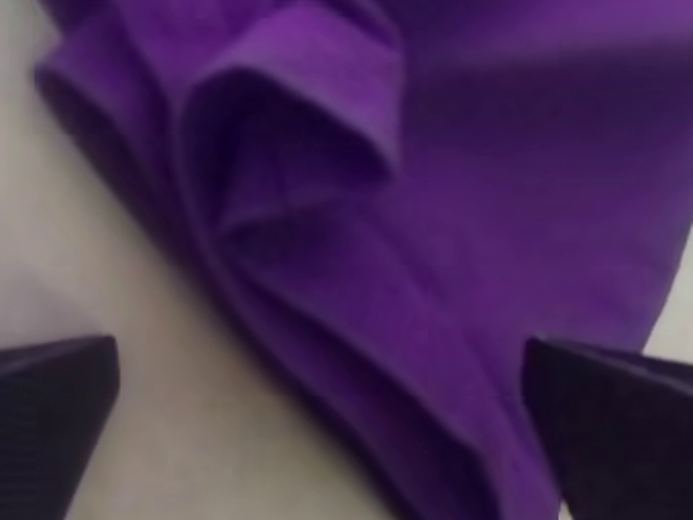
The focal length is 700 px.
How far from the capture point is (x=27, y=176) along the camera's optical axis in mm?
106

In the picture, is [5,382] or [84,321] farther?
[84,321]

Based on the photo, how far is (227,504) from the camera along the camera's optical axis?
129 millimetres

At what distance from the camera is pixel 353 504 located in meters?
0.147

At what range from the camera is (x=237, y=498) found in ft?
0.428

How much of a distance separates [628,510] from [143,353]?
0.269 feet

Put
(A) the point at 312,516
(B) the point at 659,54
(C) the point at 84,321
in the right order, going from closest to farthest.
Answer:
(C) the point at 84,321 → (A) the point at 312,516 → (B) the point at 659,54

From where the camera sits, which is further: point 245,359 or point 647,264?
point 647,264

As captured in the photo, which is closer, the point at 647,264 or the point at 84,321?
the point at 84,321

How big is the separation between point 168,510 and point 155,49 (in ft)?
0.268

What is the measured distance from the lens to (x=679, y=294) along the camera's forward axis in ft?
0.762

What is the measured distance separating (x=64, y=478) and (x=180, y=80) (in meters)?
0.060

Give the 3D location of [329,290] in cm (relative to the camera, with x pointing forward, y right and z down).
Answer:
(10.8, -0.3, 0.5)

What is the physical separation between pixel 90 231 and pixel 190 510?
0.181 feet

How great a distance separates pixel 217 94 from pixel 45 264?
0.146ft

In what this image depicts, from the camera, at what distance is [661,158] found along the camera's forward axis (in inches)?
6.95

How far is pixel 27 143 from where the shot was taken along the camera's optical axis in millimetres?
106

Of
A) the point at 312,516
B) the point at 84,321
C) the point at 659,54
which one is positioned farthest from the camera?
the point at 659,54

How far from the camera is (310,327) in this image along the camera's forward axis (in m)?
0.111

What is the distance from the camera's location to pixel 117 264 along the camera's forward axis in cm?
11.6

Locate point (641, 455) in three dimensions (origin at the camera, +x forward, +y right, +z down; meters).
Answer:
(0.078, 0.035, 0.024)

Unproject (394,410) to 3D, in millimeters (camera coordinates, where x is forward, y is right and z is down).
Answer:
(131, 9, 29)
